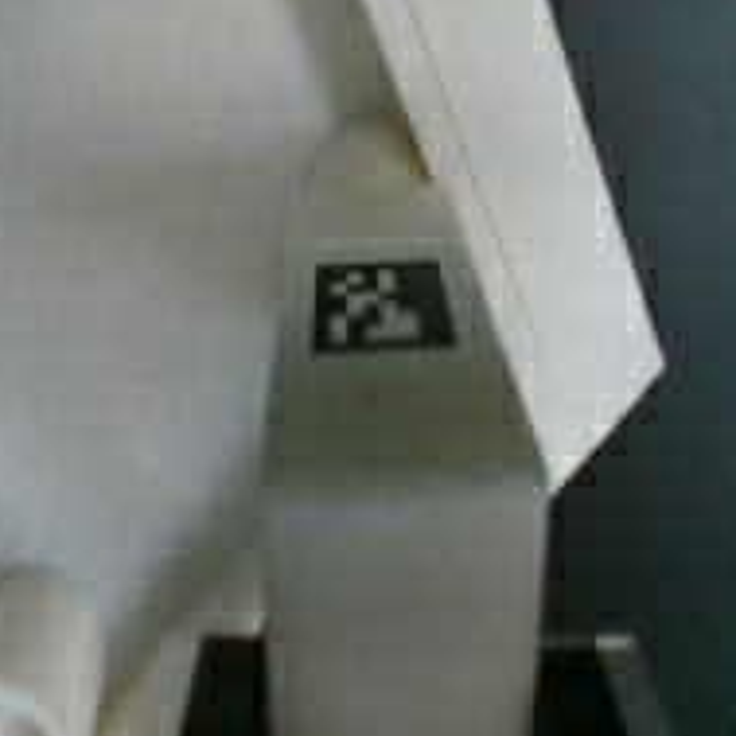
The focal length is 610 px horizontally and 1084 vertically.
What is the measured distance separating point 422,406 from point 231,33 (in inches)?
3.56

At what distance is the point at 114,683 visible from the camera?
182mm

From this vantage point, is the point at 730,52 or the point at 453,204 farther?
the point at 730,52

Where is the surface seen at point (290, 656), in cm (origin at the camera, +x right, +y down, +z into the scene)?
(-0.8, 1.8, 6.7)

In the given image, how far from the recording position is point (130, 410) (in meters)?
0.16

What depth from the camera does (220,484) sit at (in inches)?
6.60

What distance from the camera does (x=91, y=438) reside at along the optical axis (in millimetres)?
162

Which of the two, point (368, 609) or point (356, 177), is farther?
point (356, 177)

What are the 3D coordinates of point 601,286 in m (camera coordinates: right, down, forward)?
(0.048, -0.010, 0.129)

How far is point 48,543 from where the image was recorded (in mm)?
169

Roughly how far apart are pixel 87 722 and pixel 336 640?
130 mm

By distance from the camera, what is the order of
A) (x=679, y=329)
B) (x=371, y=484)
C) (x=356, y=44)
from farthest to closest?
(x=679, y=329)
(x=356, y=44)
(x=371, y=484)

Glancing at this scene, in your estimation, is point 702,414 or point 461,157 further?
point 702,414

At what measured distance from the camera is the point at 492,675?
6.9cm

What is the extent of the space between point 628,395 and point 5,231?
14.7 centimetres

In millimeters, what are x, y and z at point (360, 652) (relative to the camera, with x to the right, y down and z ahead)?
(-1, 17, 67)

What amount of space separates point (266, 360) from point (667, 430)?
0.362ft

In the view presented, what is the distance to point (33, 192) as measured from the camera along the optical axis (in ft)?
0.48

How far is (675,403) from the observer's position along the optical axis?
0.559ft

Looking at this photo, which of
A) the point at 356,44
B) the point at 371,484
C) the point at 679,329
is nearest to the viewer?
the point at 371,484

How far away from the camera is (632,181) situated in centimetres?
15.4

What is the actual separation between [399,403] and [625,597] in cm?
14.1

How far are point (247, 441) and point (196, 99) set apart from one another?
0.05 meters
